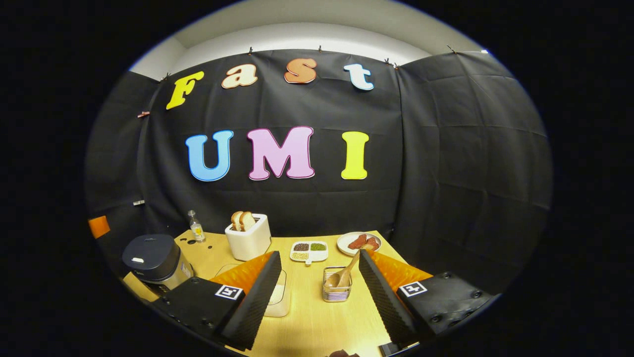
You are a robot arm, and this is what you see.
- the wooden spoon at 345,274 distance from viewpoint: 13.6 inches
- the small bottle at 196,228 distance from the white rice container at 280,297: 21.6 inches
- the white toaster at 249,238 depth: 19.6 inches
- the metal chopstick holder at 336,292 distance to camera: 12.2 inches
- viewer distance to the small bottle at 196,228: 22.4 inches
